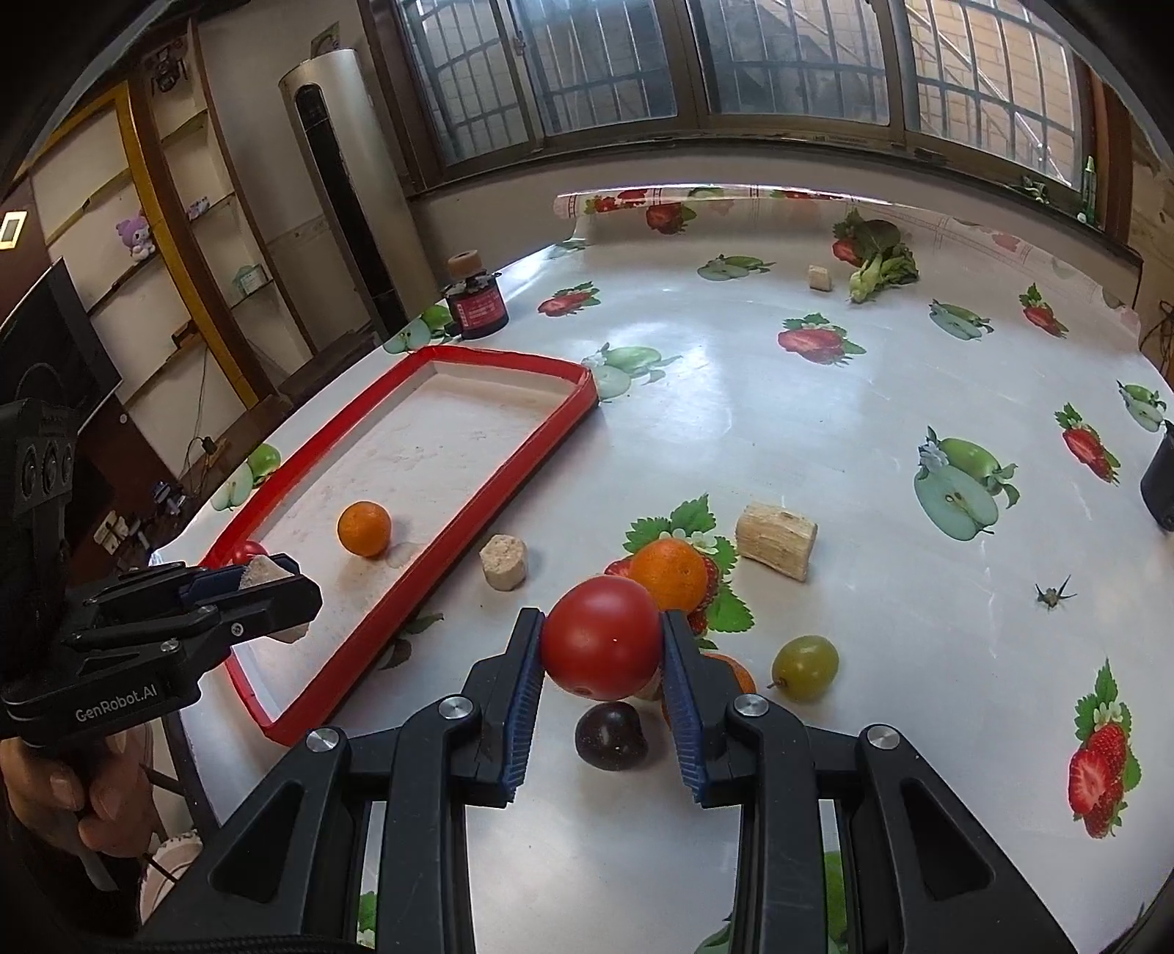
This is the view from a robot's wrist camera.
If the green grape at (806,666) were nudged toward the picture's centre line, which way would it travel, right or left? left
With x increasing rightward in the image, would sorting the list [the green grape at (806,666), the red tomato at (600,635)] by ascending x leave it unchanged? no
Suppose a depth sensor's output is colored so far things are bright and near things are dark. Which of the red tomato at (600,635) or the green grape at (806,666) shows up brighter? the green grape
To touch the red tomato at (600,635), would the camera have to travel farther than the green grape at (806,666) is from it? no
